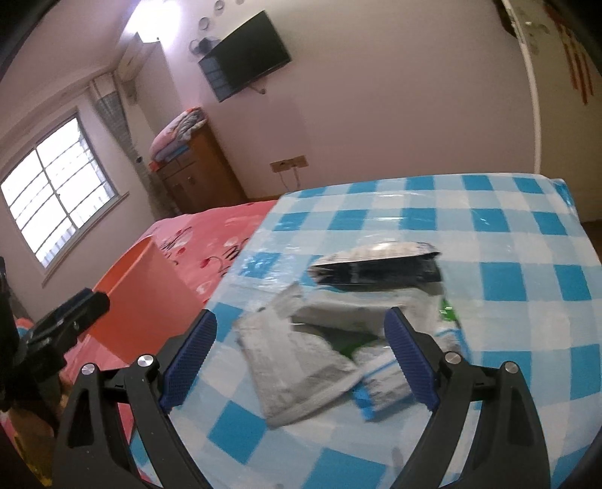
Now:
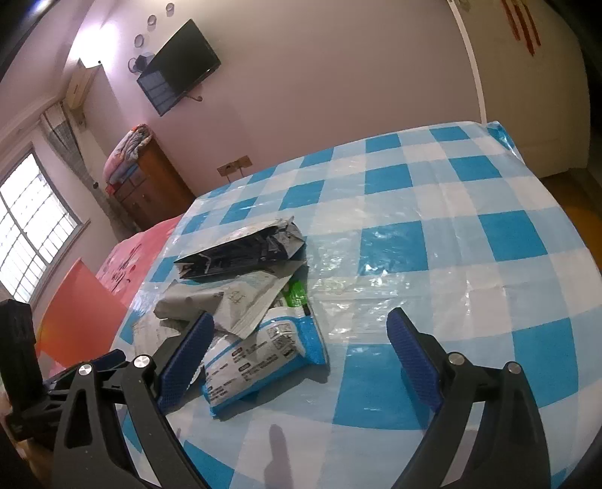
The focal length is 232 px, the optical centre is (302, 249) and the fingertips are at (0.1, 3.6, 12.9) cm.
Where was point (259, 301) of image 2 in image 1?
[429, 316]
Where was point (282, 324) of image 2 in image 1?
[450, 335]
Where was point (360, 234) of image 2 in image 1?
[478, 266]
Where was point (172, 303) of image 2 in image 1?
[328, 311]
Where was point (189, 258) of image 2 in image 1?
[333, 265]
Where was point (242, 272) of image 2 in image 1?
[397, 286]
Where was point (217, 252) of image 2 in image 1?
[371, 264]
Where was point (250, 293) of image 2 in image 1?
[422, 309]
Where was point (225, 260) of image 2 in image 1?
[376, 272]
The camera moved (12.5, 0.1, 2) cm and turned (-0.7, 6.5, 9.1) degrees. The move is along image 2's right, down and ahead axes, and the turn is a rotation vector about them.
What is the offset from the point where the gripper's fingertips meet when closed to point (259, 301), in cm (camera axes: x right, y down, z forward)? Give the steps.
Match in image 1: (429, 316)
Lens distortion: too large to triangulate
Depth ≈ 16.3 cm
Right of the camera ≈ -3.1 cm
Down from the camera ≈ 3.8 cm
From the fingertips = (right, down, depth) − fingertips = (-3.1, 3.8, 16.3) − (0.1, 3.6, 12.9) = (-3.2, 0.2, 3.4) cm
Between the fingers? no
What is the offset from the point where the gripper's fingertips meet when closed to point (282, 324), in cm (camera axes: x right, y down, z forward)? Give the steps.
Match in image 1: (450, 335)
Lens distortion: too large to triangulate
Depth ≈ 14.3 cm
Right of the camera ≈ -1.3 cm
Down from the camera ≈ 4.8 cm
From the fingertips = (right, down, depth) − fingertips = (-1.3, 4.8, 14.3) − (0.1, 3.6, 12.9) = (-1.4, 1.2, 1.4) cm
Between the fingers? maybe
